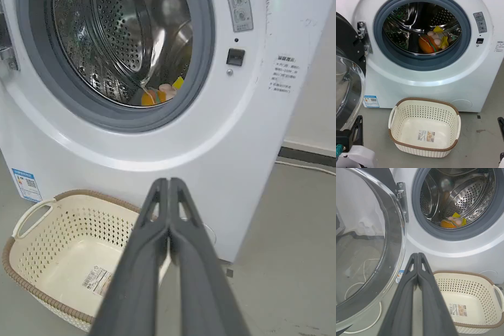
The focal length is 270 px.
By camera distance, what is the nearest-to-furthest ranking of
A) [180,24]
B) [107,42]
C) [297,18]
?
[297,18]
[180,24]
[107,42]

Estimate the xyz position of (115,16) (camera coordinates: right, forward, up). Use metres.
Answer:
(-0.152, 0.761, 0.437)

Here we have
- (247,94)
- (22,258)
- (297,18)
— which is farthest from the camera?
(22,258)

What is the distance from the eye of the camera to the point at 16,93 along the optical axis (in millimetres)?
532

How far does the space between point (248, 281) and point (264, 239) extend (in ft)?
0.463

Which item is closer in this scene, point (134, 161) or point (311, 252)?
point (134, 161)

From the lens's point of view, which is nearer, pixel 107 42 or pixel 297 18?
pixel 297 18

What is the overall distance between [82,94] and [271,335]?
24.79 inches

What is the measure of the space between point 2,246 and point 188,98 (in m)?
0.590

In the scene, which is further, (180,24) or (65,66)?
(180,24)

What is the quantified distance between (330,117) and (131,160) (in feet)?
2.333

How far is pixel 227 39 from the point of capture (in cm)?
36.9

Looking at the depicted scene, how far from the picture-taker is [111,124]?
51.7 cm

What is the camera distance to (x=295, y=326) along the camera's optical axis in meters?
0.552

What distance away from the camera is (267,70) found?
1.174 feet

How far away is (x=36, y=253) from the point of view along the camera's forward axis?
563 millimetres

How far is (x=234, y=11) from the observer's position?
1.132ft

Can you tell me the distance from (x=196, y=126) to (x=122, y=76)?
47.2cm

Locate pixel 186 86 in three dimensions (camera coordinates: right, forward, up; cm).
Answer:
(2.8, 42.4, 12.9)

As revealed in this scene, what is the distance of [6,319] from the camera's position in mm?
522

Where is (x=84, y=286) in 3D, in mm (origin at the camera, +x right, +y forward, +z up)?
(-186, 584, -263)

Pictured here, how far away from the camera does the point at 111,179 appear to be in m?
0.581

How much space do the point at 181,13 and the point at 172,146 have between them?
42.1 cm
